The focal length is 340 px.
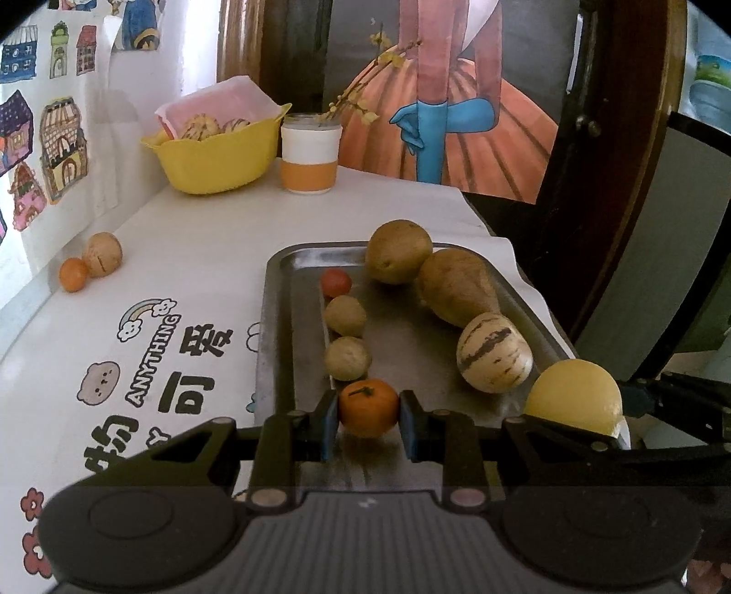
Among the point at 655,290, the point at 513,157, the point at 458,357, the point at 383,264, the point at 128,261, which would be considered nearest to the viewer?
the point at 458,357

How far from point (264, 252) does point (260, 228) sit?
2.13 inches

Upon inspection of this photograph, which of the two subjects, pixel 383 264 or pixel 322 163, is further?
pixel 322 163

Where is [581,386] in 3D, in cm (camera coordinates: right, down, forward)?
(10.0, 3.3, 13.3)

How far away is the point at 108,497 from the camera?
0.046 m

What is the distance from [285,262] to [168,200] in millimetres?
271

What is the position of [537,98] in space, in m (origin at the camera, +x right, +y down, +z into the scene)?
(0.428, -0.548, 0.638)

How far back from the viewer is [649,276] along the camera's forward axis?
0.560m

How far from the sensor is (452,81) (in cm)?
62.5

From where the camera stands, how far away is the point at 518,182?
0.794 metres

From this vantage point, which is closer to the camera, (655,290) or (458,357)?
(458,357)

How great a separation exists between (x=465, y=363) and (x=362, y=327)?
0.239ft

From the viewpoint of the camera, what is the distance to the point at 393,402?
0.148 meters

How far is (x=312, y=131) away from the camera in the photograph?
38.1 centimetres

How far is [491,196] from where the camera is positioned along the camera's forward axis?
82.4 centimetres

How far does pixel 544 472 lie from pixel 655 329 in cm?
76.3

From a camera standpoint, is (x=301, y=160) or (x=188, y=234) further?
(x=301, y=160)

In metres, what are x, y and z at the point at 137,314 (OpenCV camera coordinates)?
(-0.184, -0.002, 0.226)

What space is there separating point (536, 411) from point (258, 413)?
138 mm

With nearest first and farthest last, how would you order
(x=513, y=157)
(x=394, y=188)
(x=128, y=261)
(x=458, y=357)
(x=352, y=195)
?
1. (x=458, y=357)
2. (x=128, y=261)
3. (x=352, y=195)
4. (x=394, y=188)
5. (x=513, y=157)

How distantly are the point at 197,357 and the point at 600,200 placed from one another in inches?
37.00

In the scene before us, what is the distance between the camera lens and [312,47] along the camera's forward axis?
56.5cm

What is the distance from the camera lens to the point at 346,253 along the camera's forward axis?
1.004 feet
